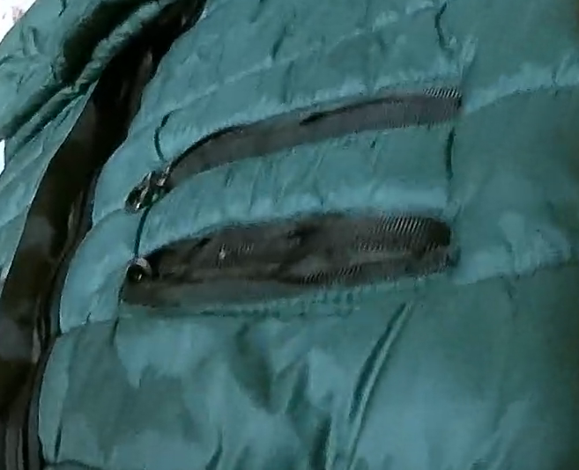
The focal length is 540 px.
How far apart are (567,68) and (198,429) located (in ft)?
0.408

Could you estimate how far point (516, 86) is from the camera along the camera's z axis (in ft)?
0.402

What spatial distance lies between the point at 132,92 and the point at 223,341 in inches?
7.54

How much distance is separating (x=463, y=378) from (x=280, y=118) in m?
0.105

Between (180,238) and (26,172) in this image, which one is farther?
(26,172)

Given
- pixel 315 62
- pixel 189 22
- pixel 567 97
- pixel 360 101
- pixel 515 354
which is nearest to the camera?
pixel 515 354

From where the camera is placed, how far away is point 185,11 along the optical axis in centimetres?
30.8

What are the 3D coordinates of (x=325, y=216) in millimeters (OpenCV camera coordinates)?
(9, -4, 135)

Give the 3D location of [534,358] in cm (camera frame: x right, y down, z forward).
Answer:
(4.3, 2.1, 8.7)

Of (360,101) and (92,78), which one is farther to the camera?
(92,78)

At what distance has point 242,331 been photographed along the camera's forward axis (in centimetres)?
13.0

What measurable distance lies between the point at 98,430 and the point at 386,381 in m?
0.097

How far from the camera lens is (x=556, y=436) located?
7.8cm

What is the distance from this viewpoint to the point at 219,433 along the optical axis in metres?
0.121

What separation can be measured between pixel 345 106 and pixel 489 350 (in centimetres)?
8.8

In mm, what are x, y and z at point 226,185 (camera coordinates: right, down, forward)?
(-20, -16, 167)

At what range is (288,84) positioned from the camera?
0.177 m

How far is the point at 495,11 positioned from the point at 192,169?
0.107 meters

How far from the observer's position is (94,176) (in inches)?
9.70

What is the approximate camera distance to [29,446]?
0.183 meters

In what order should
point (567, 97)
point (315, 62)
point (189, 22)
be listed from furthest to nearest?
point (189, 22), point (315, 62), point (567, 97)

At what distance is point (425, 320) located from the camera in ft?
0.341
